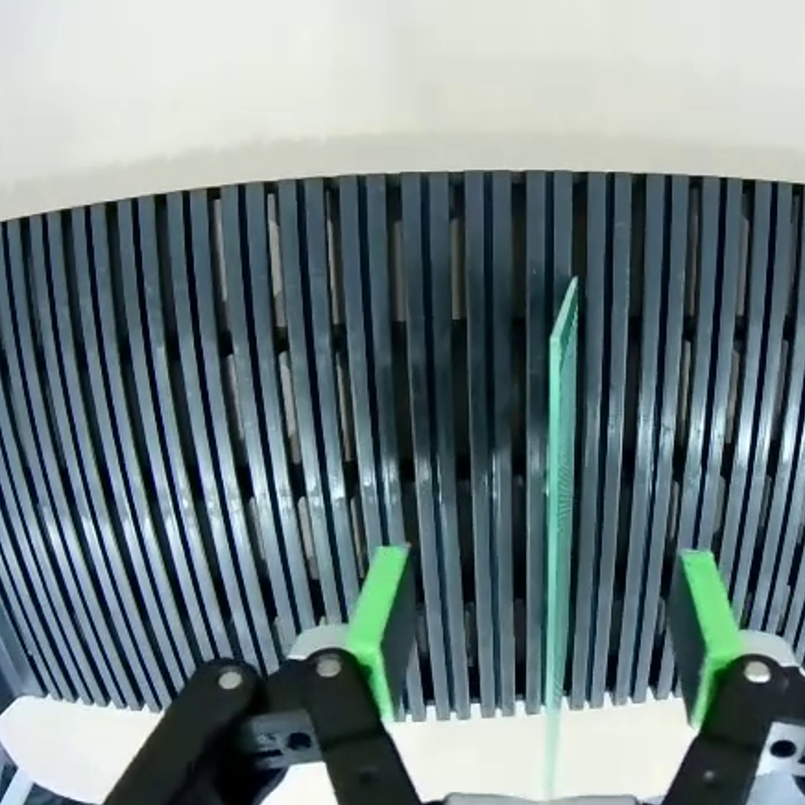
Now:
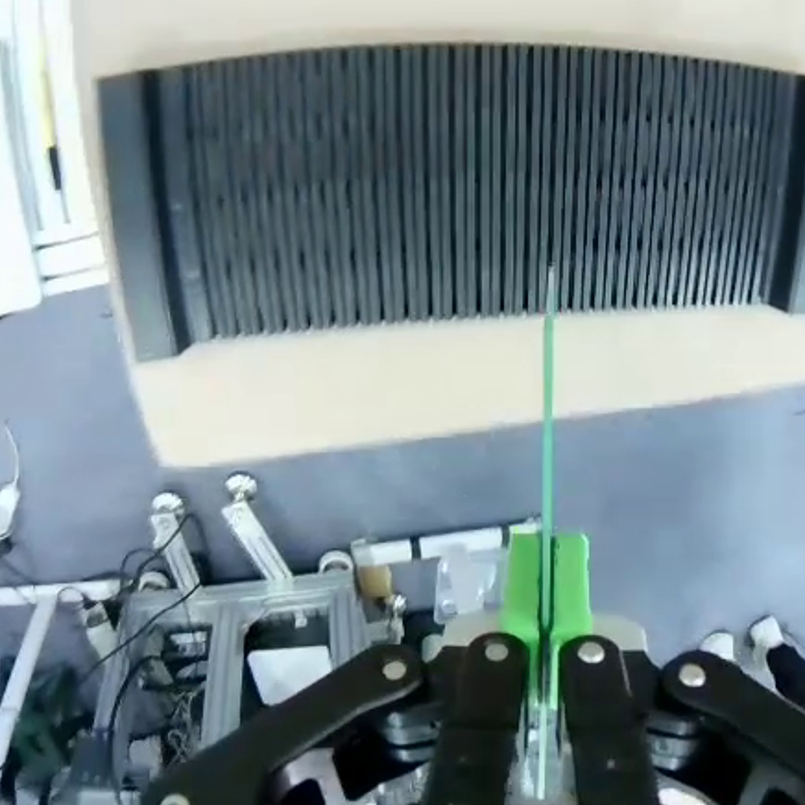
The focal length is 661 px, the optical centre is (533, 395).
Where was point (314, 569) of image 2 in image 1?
hidden
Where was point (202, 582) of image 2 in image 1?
hidden
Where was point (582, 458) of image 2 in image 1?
hidden
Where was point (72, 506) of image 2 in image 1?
hidden
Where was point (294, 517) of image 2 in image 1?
hidden
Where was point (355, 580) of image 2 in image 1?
hidden
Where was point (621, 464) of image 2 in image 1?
hidden
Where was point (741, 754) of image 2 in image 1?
on the gripper
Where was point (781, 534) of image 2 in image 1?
out of view
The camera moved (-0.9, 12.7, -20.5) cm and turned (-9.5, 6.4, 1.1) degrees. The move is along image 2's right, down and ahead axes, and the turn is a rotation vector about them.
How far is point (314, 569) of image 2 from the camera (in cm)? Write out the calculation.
Same point in image 1: hidden, so can't triangulate
Depth by eye ≈ 159.9 cm
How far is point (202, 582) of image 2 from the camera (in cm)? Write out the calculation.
Same point in image 1: hidden, so can't triangulate
Depth by eye ≈ 149.0 cm
